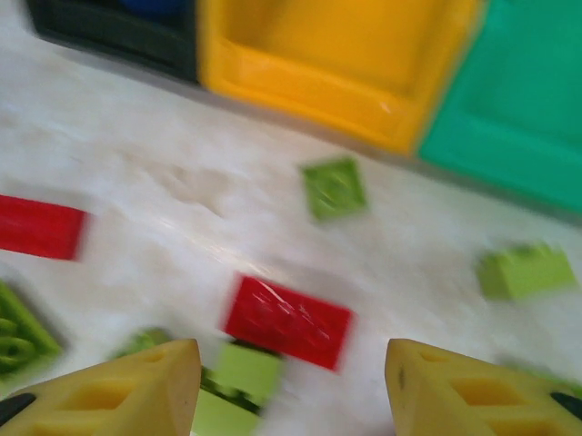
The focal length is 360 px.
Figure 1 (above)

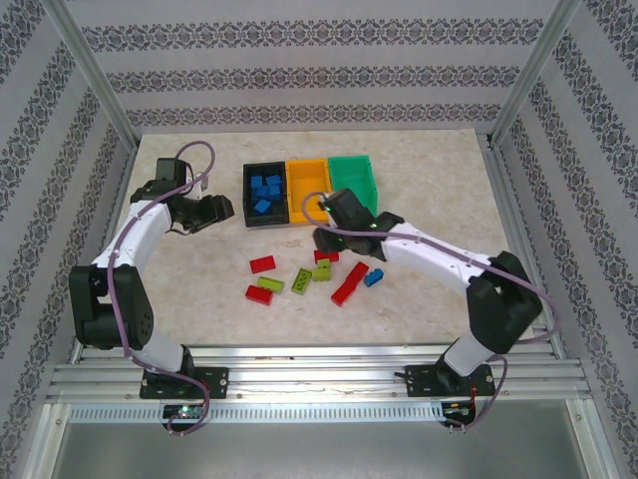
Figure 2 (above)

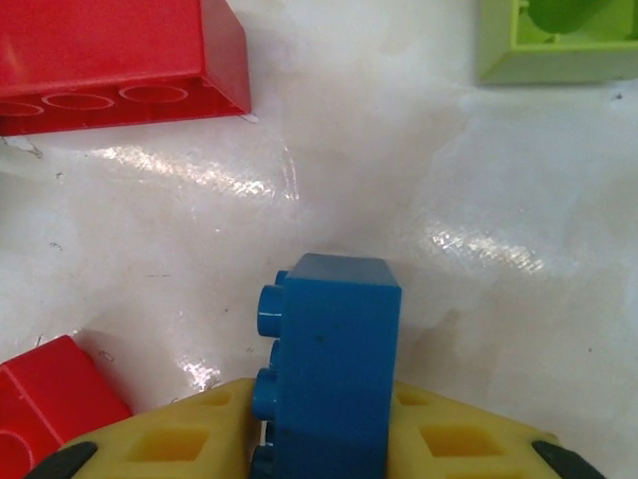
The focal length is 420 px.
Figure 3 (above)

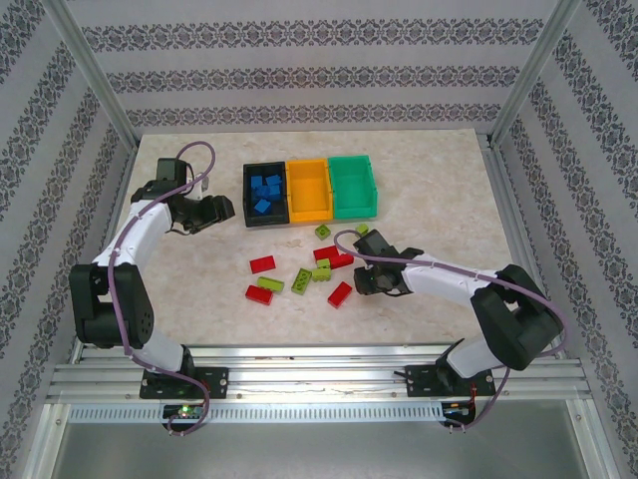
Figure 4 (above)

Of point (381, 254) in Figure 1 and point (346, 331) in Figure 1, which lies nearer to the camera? The closer one is point (346, 331) in Figure 1.
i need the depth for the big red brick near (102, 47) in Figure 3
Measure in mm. 65 mm or so.
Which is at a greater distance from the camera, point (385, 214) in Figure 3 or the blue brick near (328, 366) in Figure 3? My answer is point (385, 214) in Figure 3.
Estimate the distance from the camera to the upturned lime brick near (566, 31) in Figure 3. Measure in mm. 83 mm.
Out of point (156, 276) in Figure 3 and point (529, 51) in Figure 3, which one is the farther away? Point (156, 276) in Figure 3 lies farther out.
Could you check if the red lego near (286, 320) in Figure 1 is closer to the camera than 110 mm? No
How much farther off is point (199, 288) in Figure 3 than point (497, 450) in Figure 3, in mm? Estimated 38 mm.
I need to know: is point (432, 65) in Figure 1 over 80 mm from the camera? Yes
